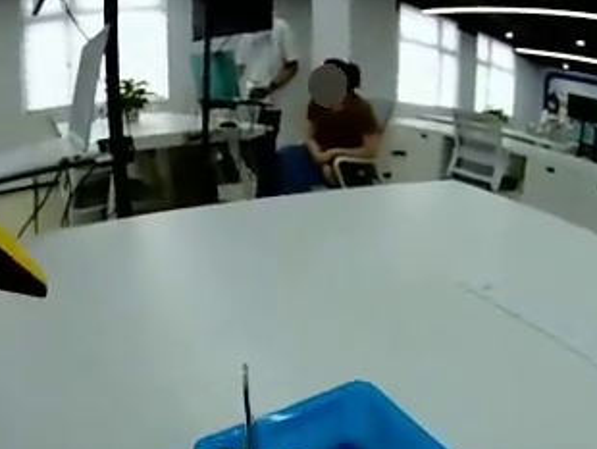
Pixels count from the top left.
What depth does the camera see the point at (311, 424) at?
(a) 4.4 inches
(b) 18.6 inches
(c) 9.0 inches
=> (c) 9.0 inches
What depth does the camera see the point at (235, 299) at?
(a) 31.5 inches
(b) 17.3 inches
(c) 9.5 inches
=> (b) 17.3 inches
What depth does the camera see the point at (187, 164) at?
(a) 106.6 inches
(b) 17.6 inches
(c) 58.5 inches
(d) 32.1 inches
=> (a) 106.6 inches
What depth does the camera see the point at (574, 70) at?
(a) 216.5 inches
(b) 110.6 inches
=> (a) 216.5 inches
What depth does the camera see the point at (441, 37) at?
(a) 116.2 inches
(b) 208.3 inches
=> (b) 208.3 inches
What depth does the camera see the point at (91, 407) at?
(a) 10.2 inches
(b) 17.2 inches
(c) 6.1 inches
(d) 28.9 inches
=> (a) 10.2 inches
